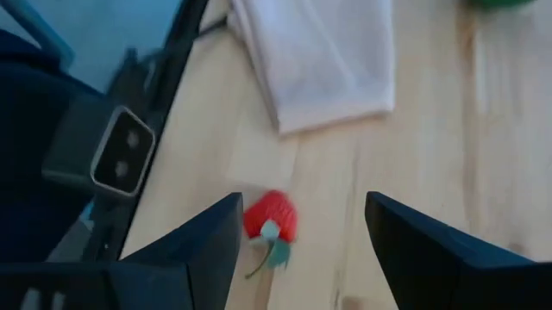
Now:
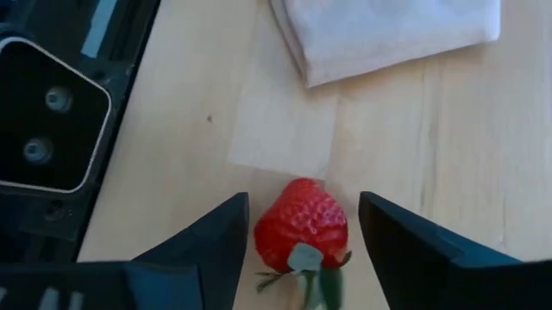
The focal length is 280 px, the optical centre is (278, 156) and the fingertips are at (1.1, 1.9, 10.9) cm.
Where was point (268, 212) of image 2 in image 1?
[250, 208]
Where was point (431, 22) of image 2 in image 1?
[354, 98]
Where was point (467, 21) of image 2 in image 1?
[374, 99]
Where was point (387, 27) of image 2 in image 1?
[329, 97]
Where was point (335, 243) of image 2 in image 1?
[288, 229]
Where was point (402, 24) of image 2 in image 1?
[337, 98]
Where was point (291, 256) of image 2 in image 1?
[262, 228]
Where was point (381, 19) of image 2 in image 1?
[325, 93]
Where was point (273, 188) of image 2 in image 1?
[254, 194]
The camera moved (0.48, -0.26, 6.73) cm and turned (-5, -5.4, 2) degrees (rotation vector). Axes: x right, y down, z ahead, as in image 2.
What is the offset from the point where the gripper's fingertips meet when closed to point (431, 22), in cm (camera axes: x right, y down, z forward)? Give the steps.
Match in image 1: (354, 98)
Lens distortion: small
With the camera's turn undone = (354, 98) rotated by (5, 5.4, -2) degrees = (383, 66)
Parallax in x = 383 - 431 = -48 px
Pixels from centre = 383 - 278 = 105 px
Depth = (focal length * move right - pixels from centre * move ahead) / parallax = (280 * 0.48 - 105 * 6.73) / (-48) = (134.4 - 706.65) / (-48) = -572.25 / (-48) = 11.9 cm
Right of the camera = (x - centre x) * depth / focal length = (431 - 278) * 11.9 / 280 = 6.5 cm
Down from the camera = (y - centre y) * depth / focal length = (22 - 156) * 11.9 / 280 = -5.7 cm
Offset = (right, down, depth) - fingertips = (6.5, -5.7, 11.9) - (1.1, 1.9, 10.9) = (5.4, -7.6, 1.0) cm
Is that point where the fingertips would close? no
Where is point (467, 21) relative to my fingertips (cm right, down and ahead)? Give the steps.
Match in image 1: (374, 99)
Lens distortion: small
With the camera's turn undone = (374, 99) rotated by (5, 5.4, -2) degrees = (405, 66)
Parallax in x = 405 - 467 = -62 px
Pixels from centre = 405 - 278 = 127 px
Depth = (focal length * move right - pixels from centre * move ahead) / parallax = (280 * 0.48 - 127 * 6.73) / (-62) = (134.4 - 854.71) / (-62) = -720.31 / (-62) = 11.6 cm
Right of the camera: about 8.0 cm
Down from the camera: about -5.6 cm
Offset = (right, down, depth) - fingertips = (8.0, -5.6, 11.6) - (1.1, 1.9, 10.9) = (6.9, -7.5, 0.7) cm
Is that point where the fingertips would close? no
